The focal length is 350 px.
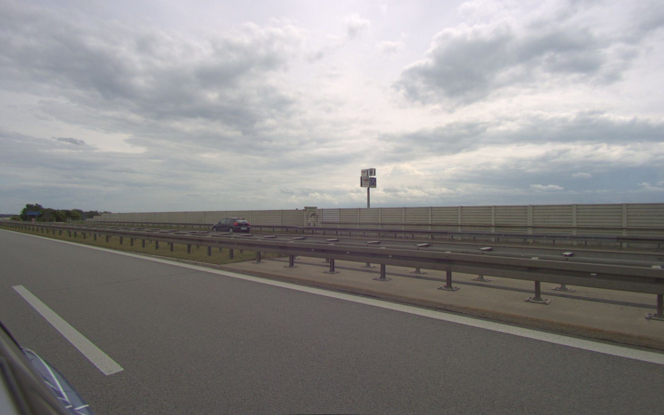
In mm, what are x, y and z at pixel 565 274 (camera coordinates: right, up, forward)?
(3130, -867, 4528)

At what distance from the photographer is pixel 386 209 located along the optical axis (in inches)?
1007

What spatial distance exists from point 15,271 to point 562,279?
40.6ft

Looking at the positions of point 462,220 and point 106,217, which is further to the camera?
point 106,217

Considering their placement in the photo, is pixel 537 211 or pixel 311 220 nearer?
pixel 537 211

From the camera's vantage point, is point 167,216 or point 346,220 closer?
point 346,220

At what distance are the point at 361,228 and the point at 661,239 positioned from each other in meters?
16.8

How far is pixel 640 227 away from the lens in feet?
53.2

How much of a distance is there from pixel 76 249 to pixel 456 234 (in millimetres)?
19606

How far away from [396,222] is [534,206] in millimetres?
8814

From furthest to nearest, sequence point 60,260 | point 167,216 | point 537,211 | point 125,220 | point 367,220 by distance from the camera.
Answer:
point 125,220 > point 167,216 > point 367,220 > point 537,211 > point 60,260

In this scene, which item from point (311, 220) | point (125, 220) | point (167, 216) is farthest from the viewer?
point (125, 220)

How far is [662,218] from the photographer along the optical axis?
15810 mm

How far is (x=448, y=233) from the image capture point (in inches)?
834

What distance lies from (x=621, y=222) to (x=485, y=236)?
240 inches

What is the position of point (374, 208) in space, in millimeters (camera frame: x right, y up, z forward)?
(3631, -187, 26270)

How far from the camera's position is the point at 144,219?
5649 centimetres

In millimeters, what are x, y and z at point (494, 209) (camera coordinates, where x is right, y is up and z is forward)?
(9971, -166, 20582)

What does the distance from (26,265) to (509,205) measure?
21.9m

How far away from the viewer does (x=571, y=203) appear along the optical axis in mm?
18096

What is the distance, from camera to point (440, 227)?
22786 mm

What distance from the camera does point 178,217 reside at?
1917 inches

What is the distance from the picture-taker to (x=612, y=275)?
4.30m
